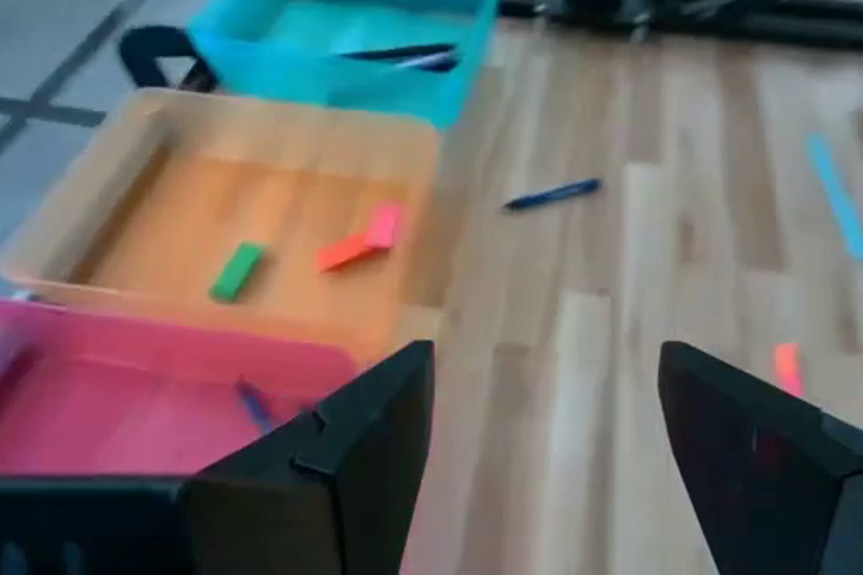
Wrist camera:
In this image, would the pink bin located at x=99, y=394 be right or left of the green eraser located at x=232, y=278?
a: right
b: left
b
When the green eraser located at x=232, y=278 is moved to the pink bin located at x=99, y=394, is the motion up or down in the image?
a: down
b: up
a
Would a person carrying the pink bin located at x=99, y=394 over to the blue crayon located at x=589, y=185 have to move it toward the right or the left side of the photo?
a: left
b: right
b
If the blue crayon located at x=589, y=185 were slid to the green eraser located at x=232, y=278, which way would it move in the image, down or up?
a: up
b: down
b
